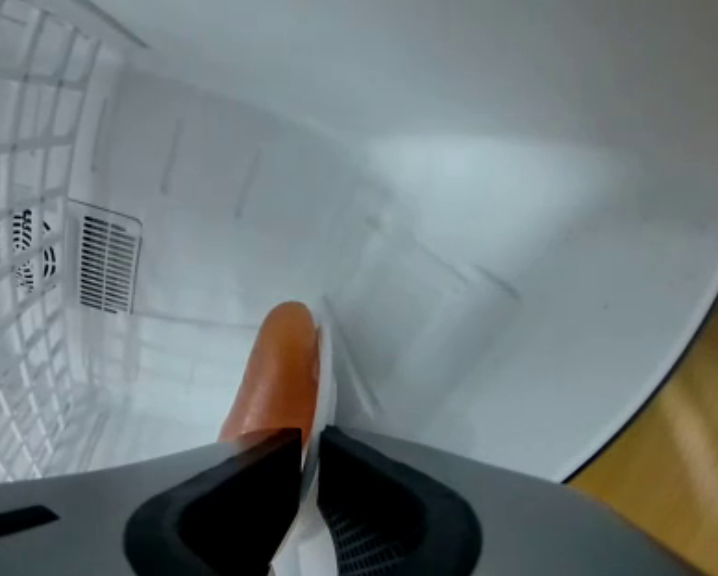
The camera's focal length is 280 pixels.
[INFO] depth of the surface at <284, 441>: 9 centimetres
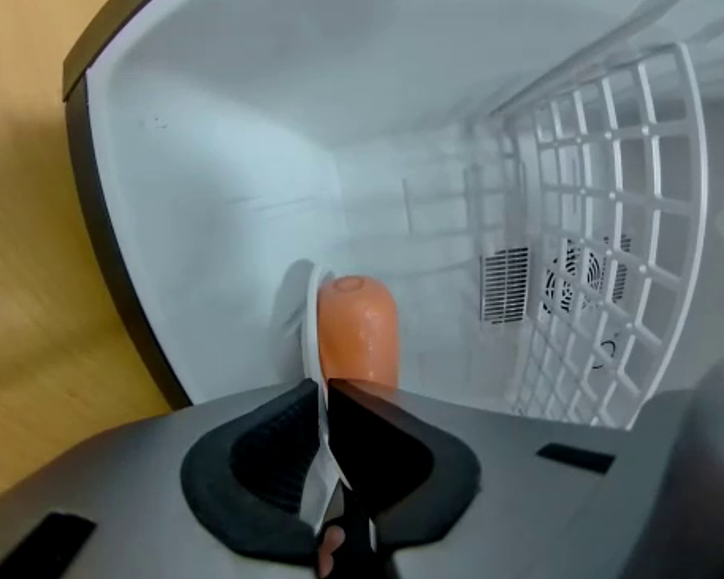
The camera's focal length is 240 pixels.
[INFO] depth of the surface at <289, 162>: 13 centimetres
